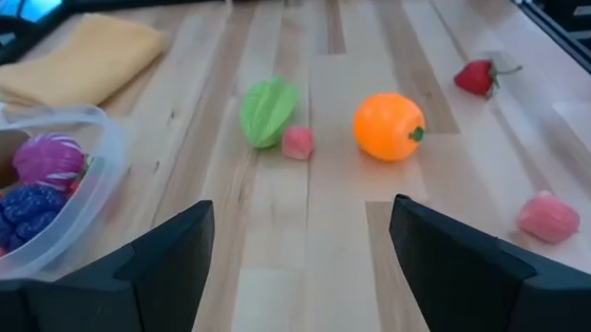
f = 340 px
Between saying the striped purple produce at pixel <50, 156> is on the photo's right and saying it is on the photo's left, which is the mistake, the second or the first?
The first

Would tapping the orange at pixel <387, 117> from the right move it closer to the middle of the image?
Yes

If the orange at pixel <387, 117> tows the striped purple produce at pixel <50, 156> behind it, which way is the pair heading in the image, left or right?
Right

